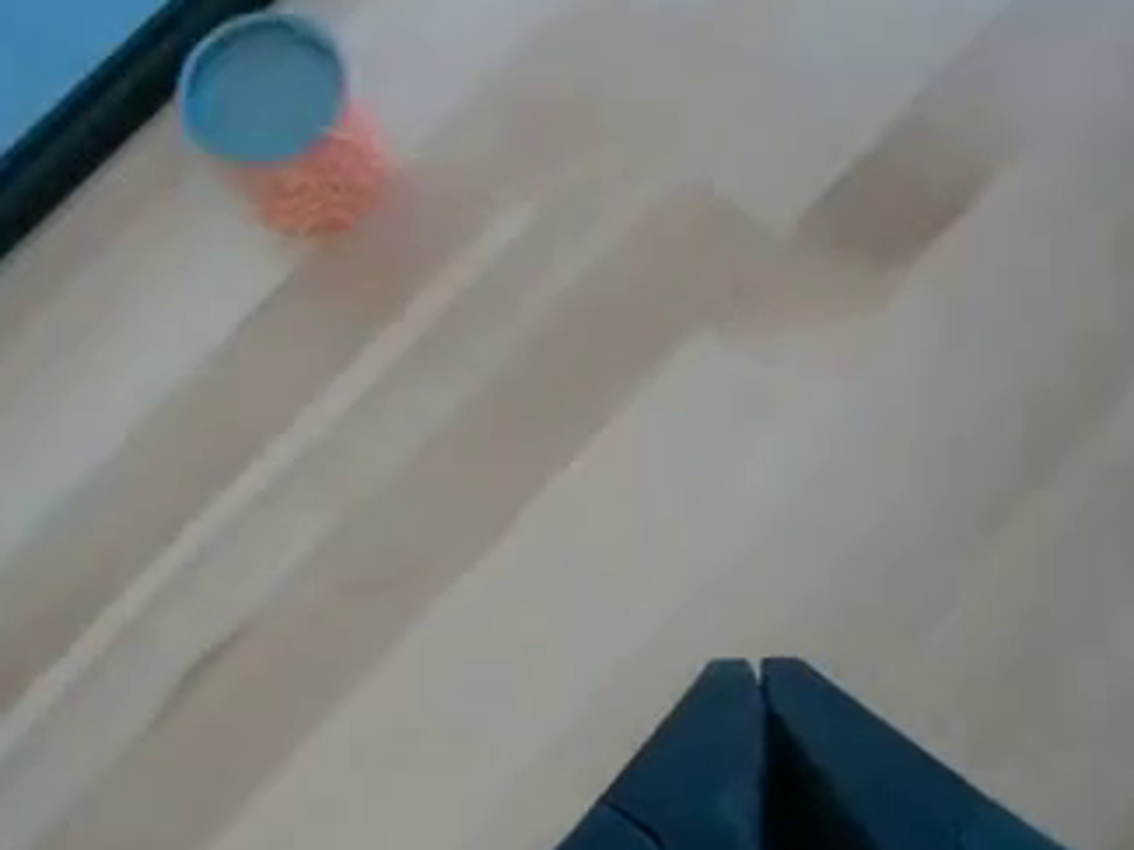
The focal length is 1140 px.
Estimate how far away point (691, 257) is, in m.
0.453
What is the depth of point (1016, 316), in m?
0.439
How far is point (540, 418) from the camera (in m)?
0.442
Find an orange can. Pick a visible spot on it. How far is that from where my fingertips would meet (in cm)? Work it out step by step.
Where the fingertips would meet: at (745, 713), depth ≈ 11.0 cm
Orange can: at (274, 120), depth ≈ 41.8 cm
Forward = object depth − fingertip depth = 41.8 − 11.0 = 30.8 cm
Right of the fingertips ≈ -14.6 cm
Down from the fingertips ≈ -16.5 cm
Straight-line distance = √(forward² + right² + down²) = √(30.8² + (-14.6)² + (-16.5)²) = 37.9 cm
